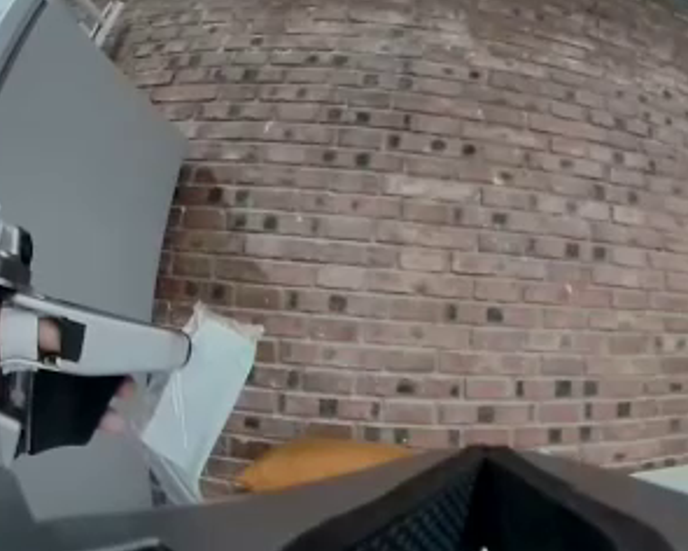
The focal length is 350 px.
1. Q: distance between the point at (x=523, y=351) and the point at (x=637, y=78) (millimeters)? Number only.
955
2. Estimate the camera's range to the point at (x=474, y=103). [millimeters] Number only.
836
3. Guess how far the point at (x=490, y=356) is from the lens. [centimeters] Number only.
74.3
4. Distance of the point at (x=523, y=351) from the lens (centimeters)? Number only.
72.8
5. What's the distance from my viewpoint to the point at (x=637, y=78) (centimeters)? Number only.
75.7
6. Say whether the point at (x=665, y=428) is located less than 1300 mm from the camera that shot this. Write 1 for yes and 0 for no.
1
